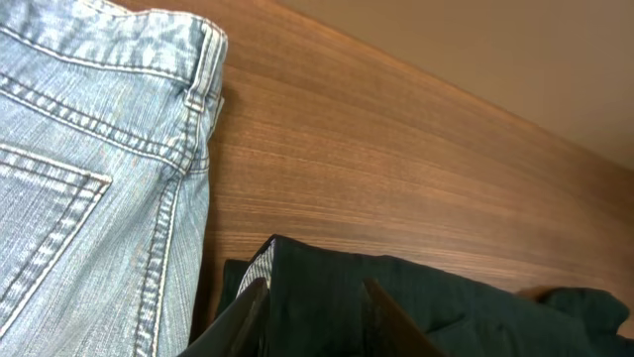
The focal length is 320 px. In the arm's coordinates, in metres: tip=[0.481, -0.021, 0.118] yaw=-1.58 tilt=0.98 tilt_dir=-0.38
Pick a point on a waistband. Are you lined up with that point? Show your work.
Waistband: pixel (157, 43)
Going straight down, the gripper lands at: (218, 309)
Gap right in the picture ≈ -0.064 m
Gap up in the picture ≈ 0.128 m
Picture right, in the arm's axes = (cos(yaw), sin(yaw)) = (cos(-1.58), sin(-1.58)) = (-0.009, -1.000)
Picture up, in the arm's axes = (-sin(yaw), cos(yaw)) = (1.000, -0.009)
Move = gap right × picture right + gap up × picture up = -0.064 × (-0.009, -1.000) + 0.128 × (1.000, -0.009) = (0.129, 0.063) m
New position = tip + move = (0.481, -0.021) + (0.129, 0.063) = (0.610, 0.042) m
Length of the move = √(0.129² + 0.063²) = 0.144 m
Lined up (within 0.02 m)? 0.144 ≥ 0.02, so no
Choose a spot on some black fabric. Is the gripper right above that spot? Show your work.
Black fabric: pixel (478, 321)
Going straight down, the gripper lands at: (218, 309)
Gap right in the picture ≈ 0.214 m
Gap up in the picture ≈ -0.006 m
Picture right, in the arm's axes = (cos(yaw), sin(yaw)) = (cos(-1.58), sin(-1.58)) = (-0.009, -1.000)
Picture up, in the arm's axes = (-sin(yaw), cos(yaw)) = (1.000, -0.009)
Move = gap right × picture right + gap up × picture up = 0.214 × (-0.009, -1.000) + (-0.006) × (1.000, -0.009) = (-0.008, -0.214) m
New position = tip + move = (0.481, -0.021) + (-0.008, -0.214) = (0.473, -0.235) m
Length of the move = √((-0.008)² + (-0.214)²) = 0.214 m
Lined up (within 0.02 m)? 0.214 ≥ 0.02, so no
